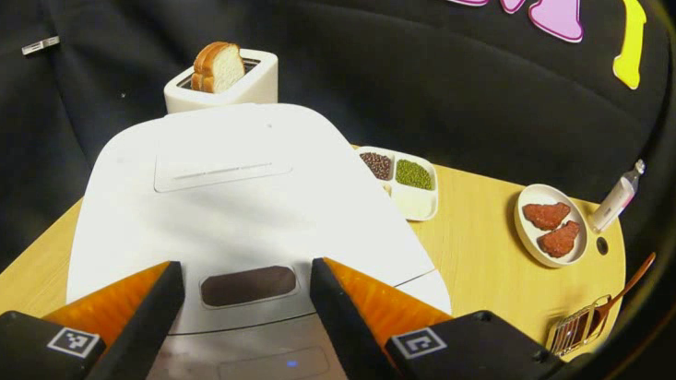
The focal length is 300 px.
Give the depth of the spot at (187, 60) relative to the camera.
51.3cm.

What distance separates the spot at (65, 136) from the camera?
56.3cm.

please estimate depth for the spot at (352, 44)
48.1cm.

Not the pixel distance, the real one: how far is the spot at (352, 44) from the spot at (156, 66)?
45.0cm.

Tell me how far into the scene the spot at (74, 40) sits, measured from the camera.
42.4cm.

How far is it from the spot at (74, 40) over to the spot at (187, 60)?
36.2cm.

